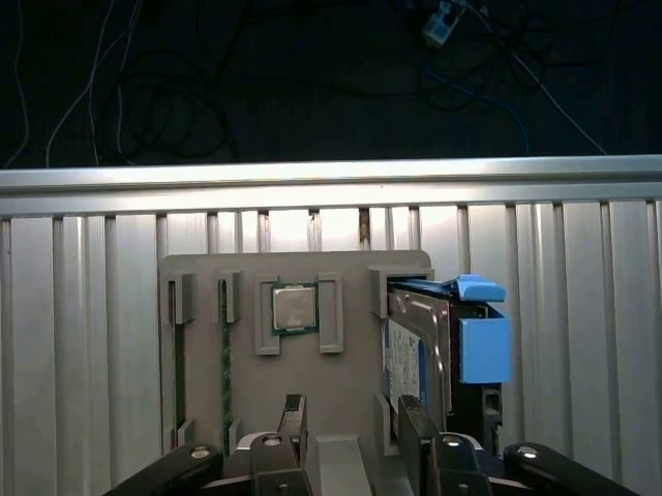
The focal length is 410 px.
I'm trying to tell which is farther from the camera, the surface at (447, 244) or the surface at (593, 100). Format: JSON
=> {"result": "surface at (593, 100)"}
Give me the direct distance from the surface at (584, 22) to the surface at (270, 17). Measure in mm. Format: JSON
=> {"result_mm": 932}
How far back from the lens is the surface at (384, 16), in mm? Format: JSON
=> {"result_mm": 1183}
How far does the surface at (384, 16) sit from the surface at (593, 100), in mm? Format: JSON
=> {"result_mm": 671}
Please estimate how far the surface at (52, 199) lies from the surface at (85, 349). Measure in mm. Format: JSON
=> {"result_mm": 120}
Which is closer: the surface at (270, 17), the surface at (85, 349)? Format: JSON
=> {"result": "surface at (85, 349)"}
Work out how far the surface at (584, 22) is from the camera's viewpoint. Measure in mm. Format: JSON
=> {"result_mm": 1205}
